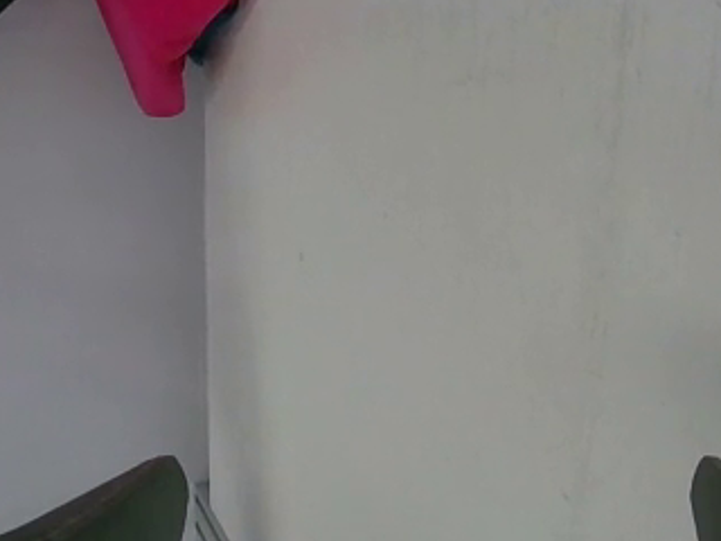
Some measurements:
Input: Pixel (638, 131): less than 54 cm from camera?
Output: Yes
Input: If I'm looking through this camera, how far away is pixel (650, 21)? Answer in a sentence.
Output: The camera is separated from pixel (650, 21) by 23.9 cm.
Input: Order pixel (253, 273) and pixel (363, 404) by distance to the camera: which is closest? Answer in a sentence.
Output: Between pixel (253, 273) and pixel (363, 404), the one more in the foreground is pixel (363, 404).
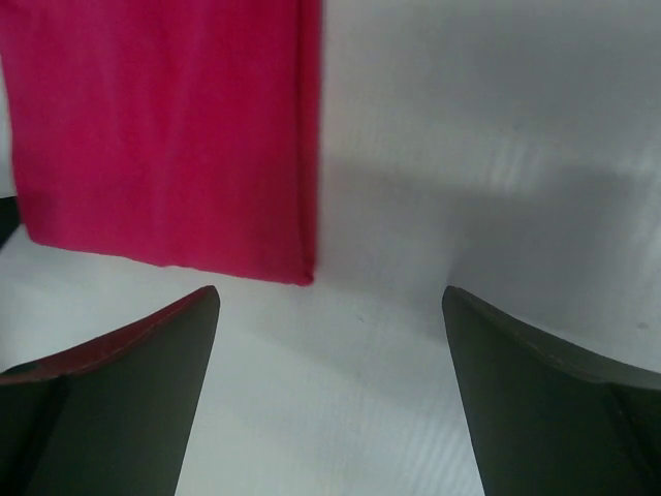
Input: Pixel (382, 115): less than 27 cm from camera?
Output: Yes
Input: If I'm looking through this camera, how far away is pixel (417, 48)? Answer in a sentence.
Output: The camera is separated from pixel (417, 48) by 14.2 cm.
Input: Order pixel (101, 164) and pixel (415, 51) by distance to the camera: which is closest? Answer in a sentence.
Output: Between pixel (101, 164) and pixel (415, 51), the one more in the foreground is pixel (415, 51).
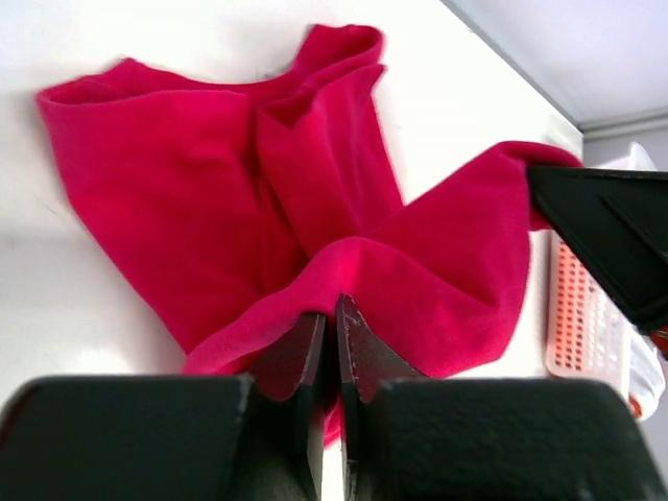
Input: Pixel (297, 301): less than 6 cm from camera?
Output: No
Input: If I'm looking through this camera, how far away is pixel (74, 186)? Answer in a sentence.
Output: The camera is separated from pixel (74, 186) by 17.4 cm.
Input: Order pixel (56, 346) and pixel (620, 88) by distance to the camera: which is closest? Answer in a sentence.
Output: Between pixel (56, 346) and pixel (620, 88), the one more in the foreground is pixel (56, 346).
